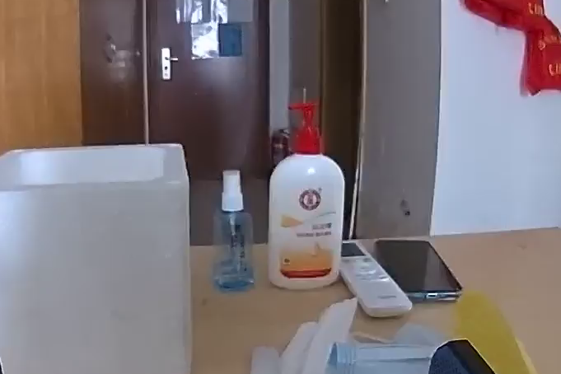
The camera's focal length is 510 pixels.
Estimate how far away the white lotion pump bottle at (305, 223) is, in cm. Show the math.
Physical size ≈ 19.9 cm
Endpoints: (304, 289), (309, 102)
Apparent size = √((309 - 304)² + (289 - 102)²) = 187 px
Depth = focal length × physical size / apparent size = 510 × 19.9 / 187 = 54.3 cm
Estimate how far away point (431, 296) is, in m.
0.492
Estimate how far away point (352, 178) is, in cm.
302.3
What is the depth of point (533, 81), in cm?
160.6
